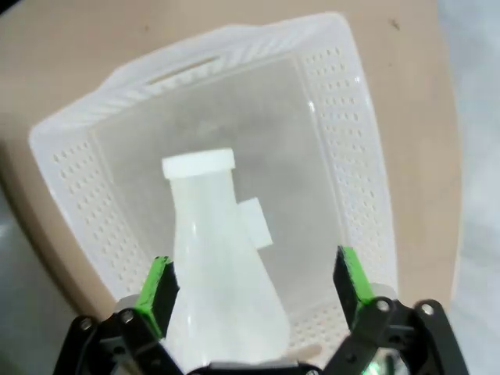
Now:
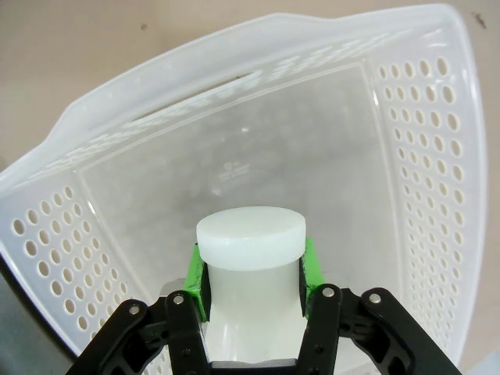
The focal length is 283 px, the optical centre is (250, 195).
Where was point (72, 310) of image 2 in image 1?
[87, 228]
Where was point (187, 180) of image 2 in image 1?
[173, 135]
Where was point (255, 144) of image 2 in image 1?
[221, 109]
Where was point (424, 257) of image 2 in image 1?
[352, 191]
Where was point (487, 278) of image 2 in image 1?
[424, 227]
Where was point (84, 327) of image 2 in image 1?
[96, 240]
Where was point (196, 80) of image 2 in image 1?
[190, 59]
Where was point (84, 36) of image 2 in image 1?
[101, 32]
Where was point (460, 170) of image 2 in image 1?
[358, 114]
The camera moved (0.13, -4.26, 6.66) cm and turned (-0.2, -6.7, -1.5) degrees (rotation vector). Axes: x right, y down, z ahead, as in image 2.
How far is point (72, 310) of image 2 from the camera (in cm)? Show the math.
Match in image 1: (87, 228)
Lens distortion: too large to triangulate
Estimated depth ≈ 11.9 cm
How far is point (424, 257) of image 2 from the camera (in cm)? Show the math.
Match in image 1: (352, 191)
Lens distortion: too large to triangulate
Estimated depth ≈ 16.0 cm
